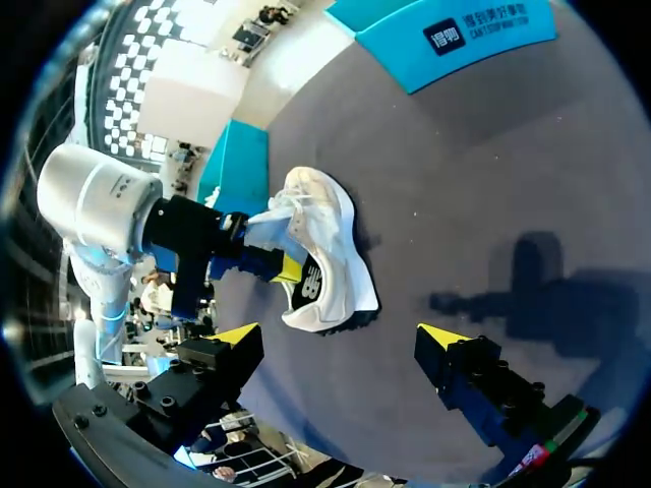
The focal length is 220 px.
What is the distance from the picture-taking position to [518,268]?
170 mm

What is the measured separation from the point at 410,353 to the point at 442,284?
0.10m

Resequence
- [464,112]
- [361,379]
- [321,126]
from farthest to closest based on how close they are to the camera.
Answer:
[321,126]
[361,379]
[464,112]

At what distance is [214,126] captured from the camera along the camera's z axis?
4.31 meters

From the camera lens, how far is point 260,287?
0.52 meters

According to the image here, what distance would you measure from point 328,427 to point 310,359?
0.541ft

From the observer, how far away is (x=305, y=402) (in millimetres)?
380

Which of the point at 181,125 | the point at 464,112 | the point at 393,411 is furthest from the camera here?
the point at 181,125

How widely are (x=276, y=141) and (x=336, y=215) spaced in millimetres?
407

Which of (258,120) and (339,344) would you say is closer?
(339,344)

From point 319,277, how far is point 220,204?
364mm

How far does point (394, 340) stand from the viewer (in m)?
0.27

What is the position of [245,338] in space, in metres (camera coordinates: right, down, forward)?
(-0.042, 0.040, 0.084)

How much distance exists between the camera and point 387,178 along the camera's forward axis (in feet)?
0.97

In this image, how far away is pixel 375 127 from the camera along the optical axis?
31.2 centimetres

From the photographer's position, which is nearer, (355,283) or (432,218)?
(432,218)

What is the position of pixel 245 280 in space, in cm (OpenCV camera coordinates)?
(-28.2, 9.1, 59.3)

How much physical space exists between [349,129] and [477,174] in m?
0.25

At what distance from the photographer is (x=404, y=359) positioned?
252 mm

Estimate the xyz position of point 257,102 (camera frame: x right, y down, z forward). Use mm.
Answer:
(-1567, -2825, 3156)

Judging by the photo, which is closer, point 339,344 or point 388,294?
point 388,294

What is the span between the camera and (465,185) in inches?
8.56

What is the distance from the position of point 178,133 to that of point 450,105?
6.53 metres
